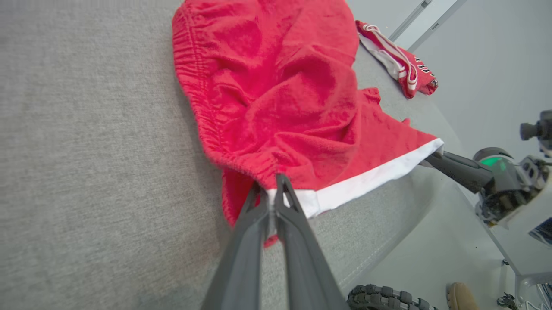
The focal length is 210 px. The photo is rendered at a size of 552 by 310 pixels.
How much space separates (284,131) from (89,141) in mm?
110

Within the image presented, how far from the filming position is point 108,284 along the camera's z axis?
0.298 feet

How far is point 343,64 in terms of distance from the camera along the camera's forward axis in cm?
14.6

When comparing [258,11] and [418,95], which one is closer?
[258,11]

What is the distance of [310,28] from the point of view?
0.179 metres

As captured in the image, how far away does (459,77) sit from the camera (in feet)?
2.968

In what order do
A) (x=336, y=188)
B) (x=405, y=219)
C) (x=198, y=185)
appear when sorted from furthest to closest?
(x=405, y=219) → (x=336, y=188) → (x=198, y=185)

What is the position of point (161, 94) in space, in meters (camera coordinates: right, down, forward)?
(-0.075, -0.037, 0.142)

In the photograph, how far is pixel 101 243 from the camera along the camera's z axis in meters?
0.095

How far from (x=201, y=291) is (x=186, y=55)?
0.143m

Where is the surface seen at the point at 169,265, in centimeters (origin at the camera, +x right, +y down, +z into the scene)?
(-5.2, 5.8, 10.6)

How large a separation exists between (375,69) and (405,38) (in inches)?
37.74

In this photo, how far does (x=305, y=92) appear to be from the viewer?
5.75 inches

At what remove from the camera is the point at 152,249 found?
10.4 cm

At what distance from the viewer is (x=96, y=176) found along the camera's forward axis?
0.104m

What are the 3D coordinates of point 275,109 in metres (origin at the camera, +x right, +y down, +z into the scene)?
(0.001, -0.027, 0.144)

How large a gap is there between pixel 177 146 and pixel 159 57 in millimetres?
75

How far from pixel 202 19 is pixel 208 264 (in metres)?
0.160

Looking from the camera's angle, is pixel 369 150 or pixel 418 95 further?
pixel 418 95

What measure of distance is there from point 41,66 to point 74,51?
21 mm

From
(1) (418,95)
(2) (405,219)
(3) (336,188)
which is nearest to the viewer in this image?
(3) (336,188)

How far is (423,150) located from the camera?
8.31 inches

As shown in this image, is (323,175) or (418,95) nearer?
(323,175)
